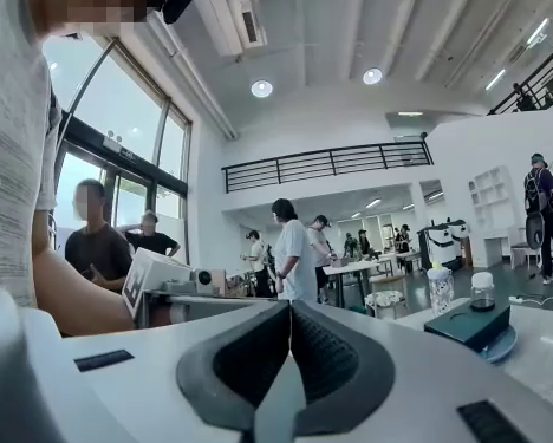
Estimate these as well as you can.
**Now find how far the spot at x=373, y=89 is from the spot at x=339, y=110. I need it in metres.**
1.51m.

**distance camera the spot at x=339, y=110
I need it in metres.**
4.44m.

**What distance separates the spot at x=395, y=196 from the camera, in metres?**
4.85m.

